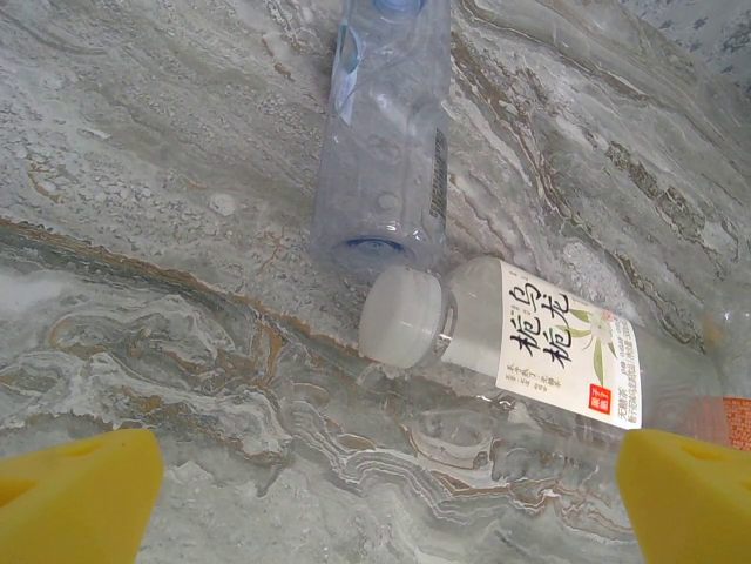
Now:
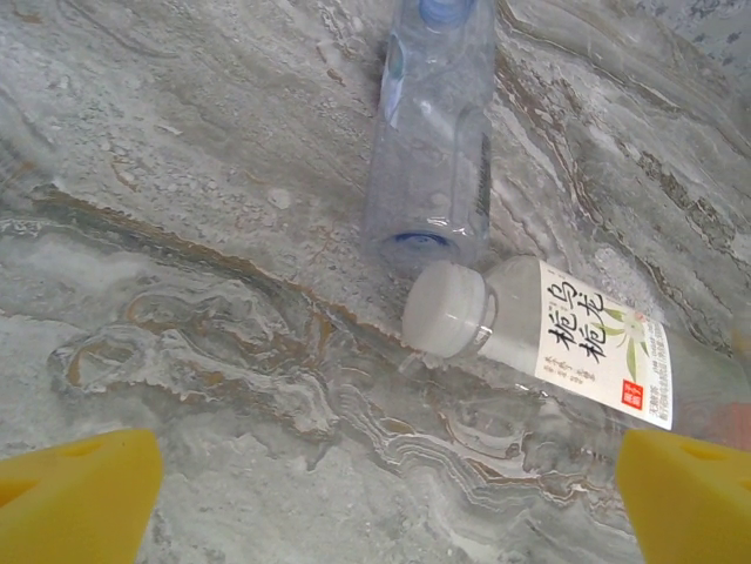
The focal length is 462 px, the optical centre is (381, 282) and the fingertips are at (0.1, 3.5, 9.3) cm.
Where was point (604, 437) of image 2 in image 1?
[576, 440]
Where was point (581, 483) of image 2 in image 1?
[553, 488]
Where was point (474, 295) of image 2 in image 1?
[430, 302]
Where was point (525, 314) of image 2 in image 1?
[485, 319]
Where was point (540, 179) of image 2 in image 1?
[505, 173]
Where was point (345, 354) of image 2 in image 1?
[298, 368]
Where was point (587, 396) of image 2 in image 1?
[552, 404]
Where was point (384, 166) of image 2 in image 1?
[338, 166]
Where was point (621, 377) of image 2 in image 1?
[588, 382]
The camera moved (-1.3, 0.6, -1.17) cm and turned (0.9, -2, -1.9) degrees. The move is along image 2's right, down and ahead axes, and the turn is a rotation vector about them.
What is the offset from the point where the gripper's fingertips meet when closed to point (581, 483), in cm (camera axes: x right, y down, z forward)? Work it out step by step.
Same point in image 1: (553, 488)
Lens distortion: small
Corrected for the turn = (553, 488) rotated by (-0.9, 2, 1.9) degrees = (566, 506)
Shift in y = 506 - 483 = 23 px
Pixels from centre = 506 - 282 = 224 px
Depth = (focal length · move down - pixels from centre · move ahead) / shift = (462 · 0.6 - 224 · (-1.17)) / 23 = (277.2 - (-262.08)) / 23 = 539.28 / 23 = 23.4 cm
Right of the camera ≈ 10.3 cm
Down from the camera ≈ 10.3 cm
From the fingertips = (right, down, depth) - fingertips = (10.3, 10.3, 23.4) - (0.1, 3.5, 9.3) = (10.2, 6.8, 14.1) cm
Would closing now pinch that exact spot? no
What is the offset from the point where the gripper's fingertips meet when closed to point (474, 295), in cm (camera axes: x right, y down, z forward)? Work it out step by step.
Same point in image 1: (430, 302)
Lens distortion: small
Corrected for the turn = (430, 302) rotated by (-0.9, 2, 1.9) degrees = (446, 311)
Shift in x = 446 - 474 = -28 px
Pixels from centre = 446 - 381 = 65 px
Depth = (focal length · move right - pixels from centre · move ahead) / shift = (462 · (-1.3) - 65 · (-1.17)) / (-28) = (-600.6 - (-76.05)) / (-28) = -524.55 / (-28) = 18.7 cm
Right of the camera = (x - centre x) · depth / focal length = (474 - 381) · 18.7 / 462 = 3.8 cm
Down from the camera = (y - centre y) · depth / focal length = (295 - 282) · 18.7 / 462 = 0.5 cm
From the fingertips = (right, down, depth) - fingertips = (3.8, 0.5, 18.7) - (0.1, 3.5, 9.3) = (3.7, -3.0, 9.4) cm
Would closing now pinch that exact spot? no
